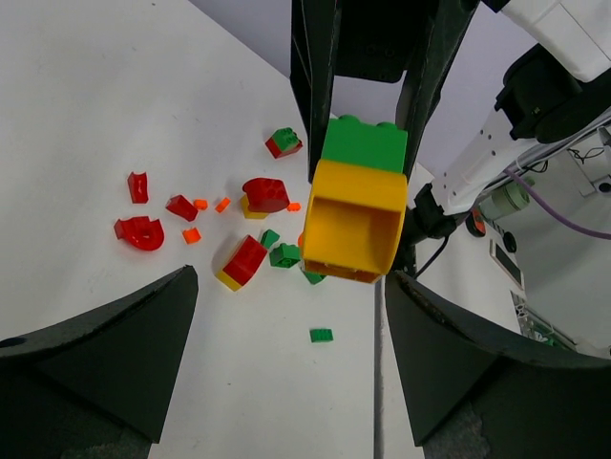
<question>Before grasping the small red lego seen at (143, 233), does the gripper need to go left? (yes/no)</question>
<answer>yes</answer>
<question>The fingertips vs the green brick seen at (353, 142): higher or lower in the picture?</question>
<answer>lower</answer>
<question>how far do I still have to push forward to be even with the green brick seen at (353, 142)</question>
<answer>approx. 3.7 centimeters</answer>
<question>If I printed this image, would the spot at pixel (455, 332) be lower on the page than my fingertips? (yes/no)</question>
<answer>yes</answer>
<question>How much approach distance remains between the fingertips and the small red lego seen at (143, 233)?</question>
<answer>approx. 17.2 centimeters</answer>
